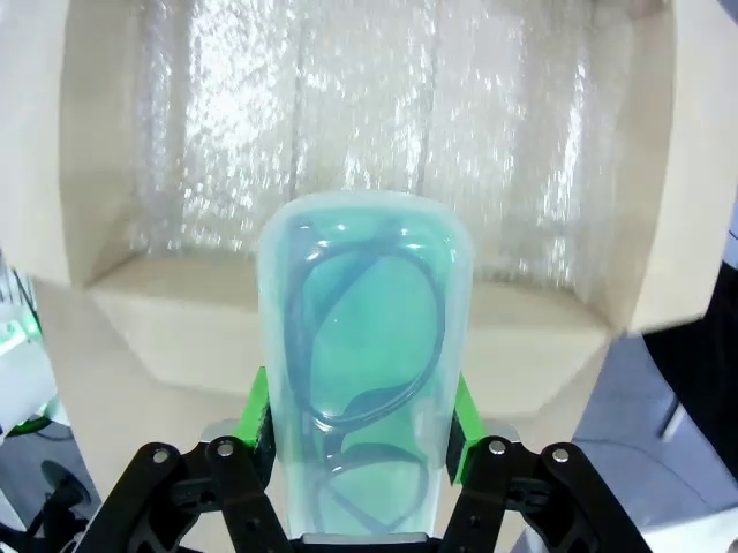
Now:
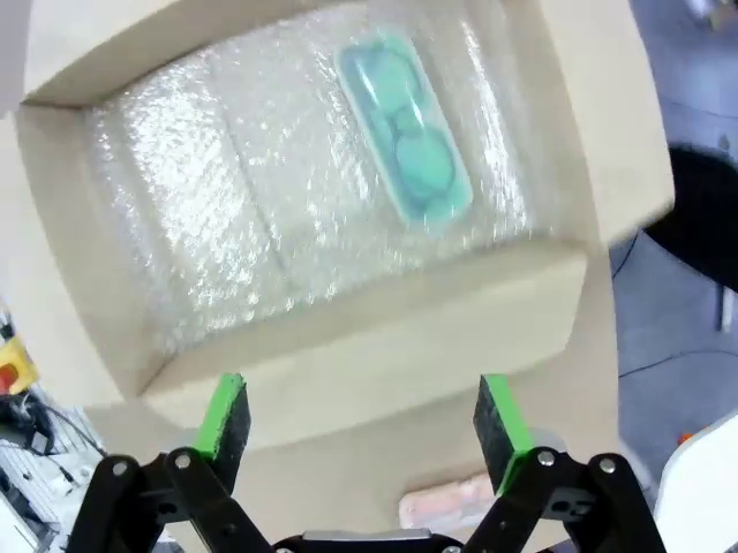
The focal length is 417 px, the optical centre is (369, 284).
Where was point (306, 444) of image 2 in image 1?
[240, 394]
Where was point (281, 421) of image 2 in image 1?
[227, 367]
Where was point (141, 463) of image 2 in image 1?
[67, 347]
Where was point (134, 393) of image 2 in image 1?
[84, 280]
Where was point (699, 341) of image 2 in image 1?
[638, 438]
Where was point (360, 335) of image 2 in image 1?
hidden
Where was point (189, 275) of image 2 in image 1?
[192, 176]
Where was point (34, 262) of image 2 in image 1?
[34, 98]
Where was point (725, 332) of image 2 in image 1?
[664, 441]
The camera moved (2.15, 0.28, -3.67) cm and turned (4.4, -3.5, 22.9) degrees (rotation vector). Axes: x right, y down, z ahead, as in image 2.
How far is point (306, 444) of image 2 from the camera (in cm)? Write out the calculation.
Match in image 1: (240, 394)
Lens distortion: too large to triangulate
Depth ≈ 40.8 cm
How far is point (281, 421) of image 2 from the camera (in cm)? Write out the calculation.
Match in image 1: (227, 367)
Lens distortion: too large to triangulate
Depth ≈ 33.0 cm
